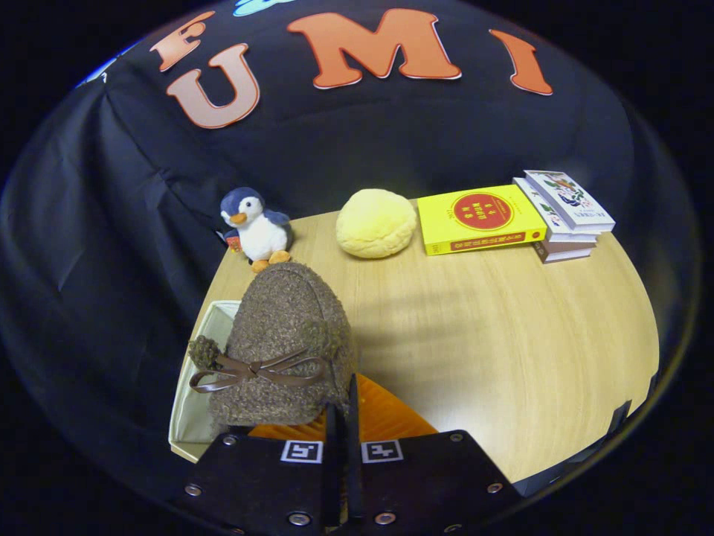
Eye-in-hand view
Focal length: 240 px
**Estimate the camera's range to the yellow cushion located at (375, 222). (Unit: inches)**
18.0in.

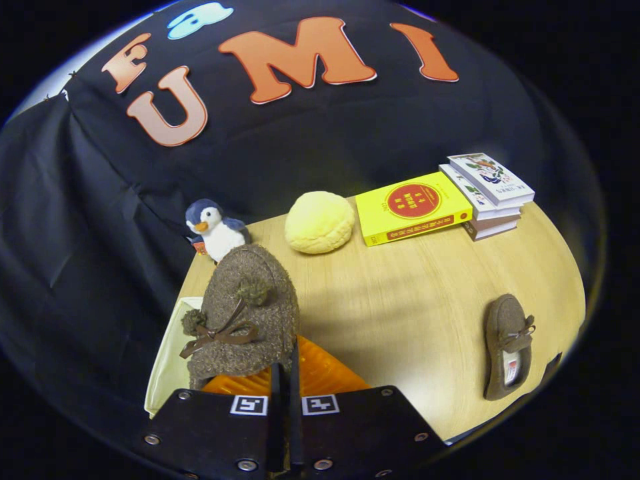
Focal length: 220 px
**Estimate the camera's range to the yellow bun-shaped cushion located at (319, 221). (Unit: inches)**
18.7in.

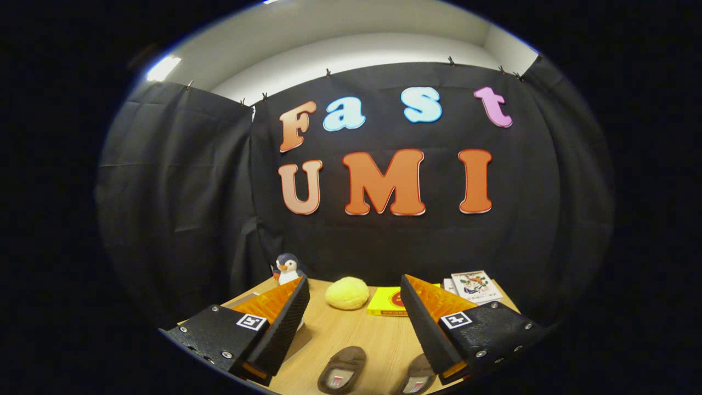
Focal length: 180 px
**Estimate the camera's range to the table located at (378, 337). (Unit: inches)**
16.4in.

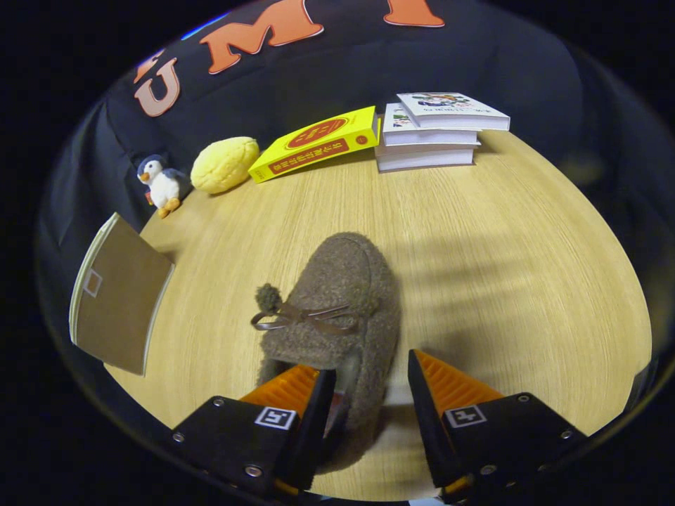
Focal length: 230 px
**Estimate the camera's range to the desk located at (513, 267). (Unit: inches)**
7.2in.

